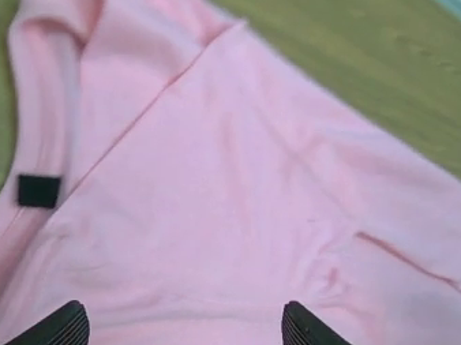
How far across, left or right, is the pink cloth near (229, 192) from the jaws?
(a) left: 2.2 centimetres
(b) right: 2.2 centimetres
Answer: (b) right: 2.2 centimetres
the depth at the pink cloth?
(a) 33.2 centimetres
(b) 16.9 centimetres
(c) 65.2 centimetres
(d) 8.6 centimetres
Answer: (a) 33.2 centimetres
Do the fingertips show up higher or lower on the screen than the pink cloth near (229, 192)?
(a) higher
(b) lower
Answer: (b) lower
